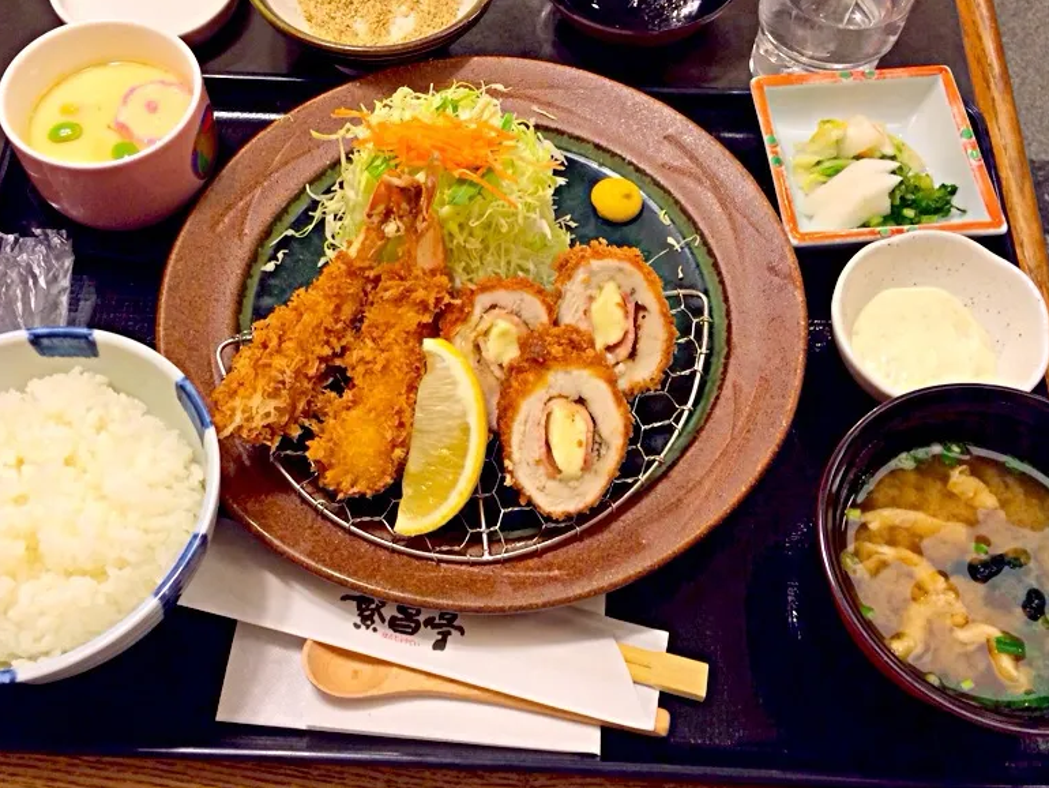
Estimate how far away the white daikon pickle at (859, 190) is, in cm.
47.6
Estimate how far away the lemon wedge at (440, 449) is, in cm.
41.8
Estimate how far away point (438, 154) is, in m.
0.475
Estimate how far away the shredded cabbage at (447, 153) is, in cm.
48.9
